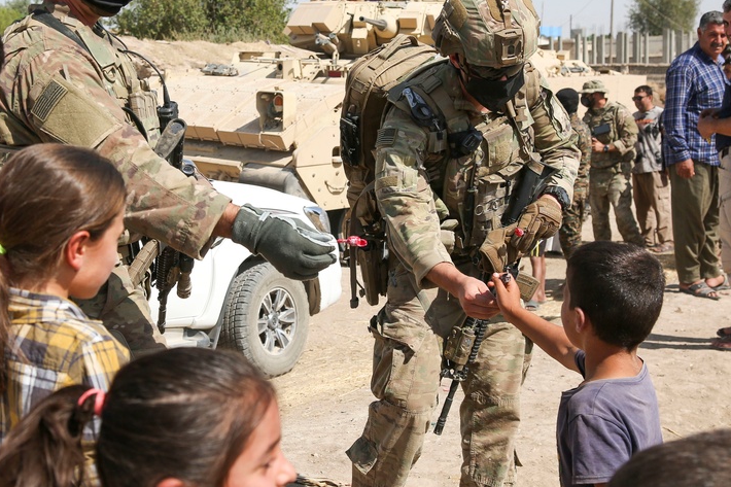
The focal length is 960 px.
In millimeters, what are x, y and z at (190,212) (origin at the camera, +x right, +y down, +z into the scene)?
(-503, -89, 2743)

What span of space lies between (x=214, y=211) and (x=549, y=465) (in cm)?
284

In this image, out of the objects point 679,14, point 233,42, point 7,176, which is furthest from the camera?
point 679,14

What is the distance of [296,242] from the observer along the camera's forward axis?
2672 mm

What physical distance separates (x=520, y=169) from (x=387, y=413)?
116 cm

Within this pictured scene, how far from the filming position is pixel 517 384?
393 cm

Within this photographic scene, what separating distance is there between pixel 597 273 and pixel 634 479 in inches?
44.2

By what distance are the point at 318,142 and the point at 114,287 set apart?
7.51 m

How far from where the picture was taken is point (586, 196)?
1046 cm

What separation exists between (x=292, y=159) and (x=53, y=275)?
8166 mm

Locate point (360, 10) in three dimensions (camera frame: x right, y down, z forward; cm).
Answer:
(-7, -326, 1337)

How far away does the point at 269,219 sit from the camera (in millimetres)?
2722

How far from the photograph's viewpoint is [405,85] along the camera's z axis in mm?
3865

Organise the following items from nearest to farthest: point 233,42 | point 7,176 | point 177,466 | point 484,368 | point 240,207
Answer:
point 177,466 < point 7,176 < point 240,207 < point 484,368 < point 233,42

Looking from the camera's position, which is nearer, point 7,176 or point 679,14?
point 7,176

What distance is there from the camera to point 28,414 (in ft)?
5.61

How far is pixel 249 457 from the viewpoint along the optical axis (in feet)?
5.33

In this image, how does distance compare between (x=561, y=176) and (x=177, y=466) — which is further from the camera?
(x=561, y=176)

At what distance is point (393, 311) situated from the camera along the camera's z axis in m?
3.83

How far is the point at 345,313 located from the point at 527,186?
485 centimetres

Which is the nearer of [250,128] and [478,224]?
[478,224]

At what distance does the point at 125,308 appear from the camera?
115 inches

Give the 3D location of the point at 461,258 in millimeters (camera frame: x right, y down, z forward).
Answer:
(402, 64, 4040)
